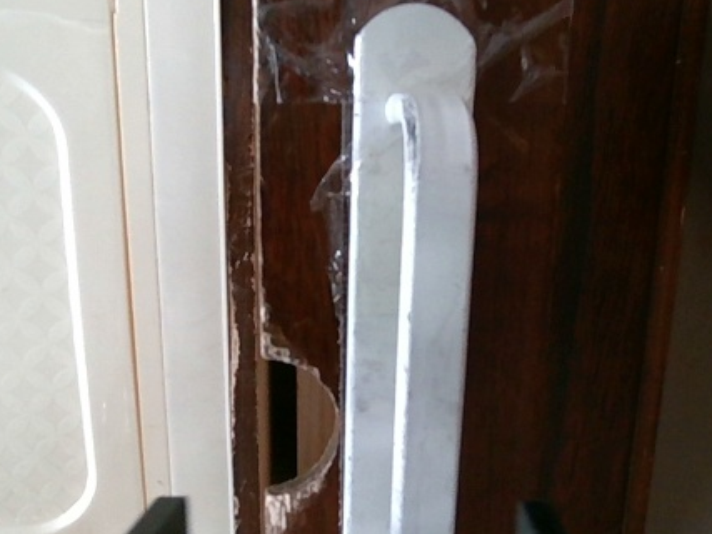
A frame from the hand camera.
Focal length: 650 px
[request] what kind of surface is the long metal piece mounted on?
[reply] dark reddish-brown wood
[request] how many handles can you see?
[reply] there's just one handle.
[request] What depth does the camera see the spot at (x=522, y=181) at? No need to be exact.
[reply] Approx. 168 mm
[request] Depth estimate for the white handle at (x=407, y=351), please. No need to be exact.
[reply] Approx. 141 mm
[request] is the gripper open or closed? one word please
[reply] open
